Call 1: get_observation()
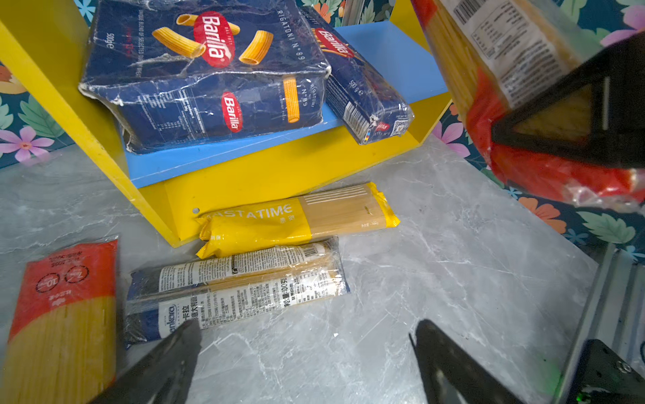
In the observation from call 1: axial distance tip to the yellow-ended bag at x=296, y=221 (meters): 0.222
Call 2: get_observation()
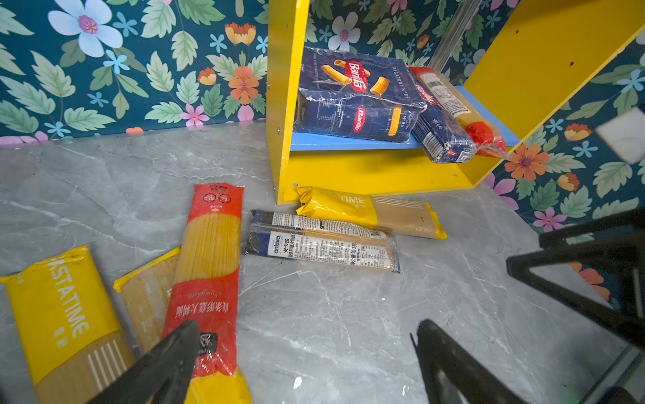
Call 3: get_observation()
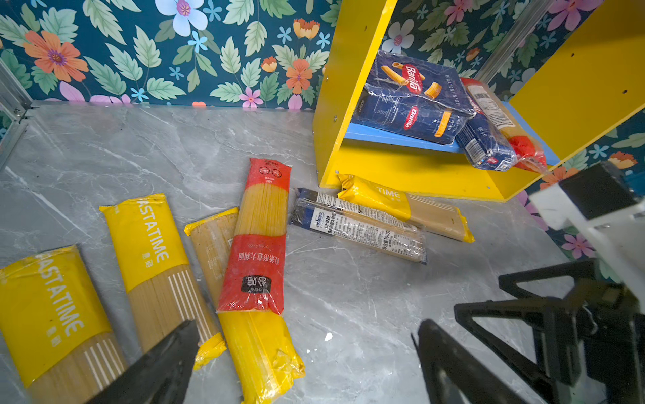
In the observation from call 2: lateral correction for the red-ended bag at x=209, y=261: left
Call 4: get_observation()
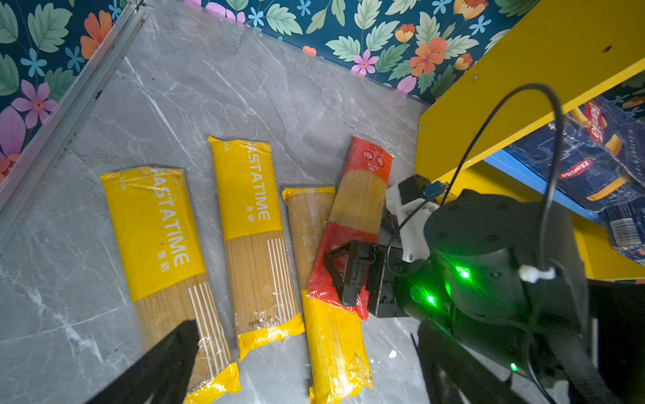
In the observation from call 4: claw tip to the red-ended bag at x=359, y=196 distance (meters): 0.283
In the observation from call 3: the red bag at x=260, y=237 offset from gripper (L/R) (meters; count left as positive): +0.072
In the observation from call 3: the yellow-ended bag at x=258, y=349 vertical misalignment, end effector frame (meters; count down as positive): +0.194
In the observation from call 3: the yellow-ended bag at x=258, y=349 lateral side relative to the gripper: left
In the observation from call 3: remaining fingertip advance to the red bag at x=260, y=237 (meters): 0.230
